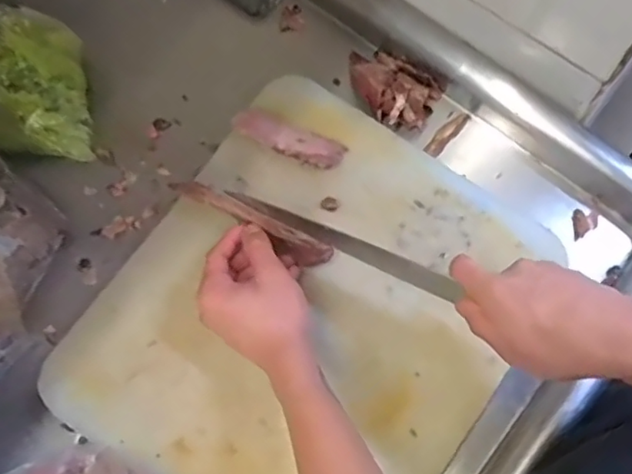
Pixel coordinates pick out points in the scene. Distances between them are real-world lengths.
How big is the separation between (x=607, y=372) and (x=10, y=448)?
59.1cm

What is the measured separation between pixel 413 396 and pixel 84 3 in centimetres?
53.5

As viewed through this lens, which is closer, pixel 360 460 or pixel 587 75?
pixel 360 460

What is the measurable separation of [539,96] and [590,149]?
0.073 metres

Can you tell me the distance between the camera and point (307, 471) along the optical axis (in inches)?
15.37

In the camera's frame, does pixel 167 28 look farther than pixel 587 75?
Yes

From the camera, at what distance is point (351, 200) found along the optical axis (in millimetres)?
563

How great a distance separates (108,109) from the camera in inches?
24.94

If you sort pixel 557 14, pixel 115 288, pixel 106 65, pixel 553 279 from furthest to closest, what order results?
1. pixel 106 65
2. pixel 115 288
3. pixel 557 14
4. pixel 553 279

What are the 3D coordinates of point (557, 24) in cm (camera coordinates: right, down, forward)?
(21.2, -18.6, 50.7)

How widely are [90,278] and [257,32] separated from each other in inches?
12.15

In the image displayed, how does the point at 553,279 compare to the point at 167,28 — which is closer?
the point at 553,279

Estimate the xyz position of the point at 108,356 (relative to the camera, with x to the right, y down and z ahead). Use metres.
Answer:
(-0.184, 0.108, 0.537)

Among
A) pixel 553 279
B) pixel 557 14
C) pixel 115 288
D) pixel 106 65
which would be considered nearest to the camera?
pixel 553 279

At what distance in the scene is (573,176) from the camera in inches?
22.12

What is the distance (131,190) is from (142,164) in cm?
3.0

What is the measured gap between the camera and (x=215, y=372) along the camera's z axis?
528 millimetres

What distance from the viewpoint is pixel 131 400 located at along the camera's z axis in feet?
1.722

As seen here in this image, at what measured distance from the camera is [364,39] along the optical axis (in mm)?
638

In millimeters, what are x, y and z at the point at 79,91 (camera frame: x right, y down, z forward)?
(-233, -143, 617)

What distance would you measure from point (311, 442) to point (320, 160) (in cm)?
27.3

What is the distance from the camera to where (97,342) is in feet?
1.772

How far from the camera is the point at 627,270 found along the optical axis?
1.774 feet
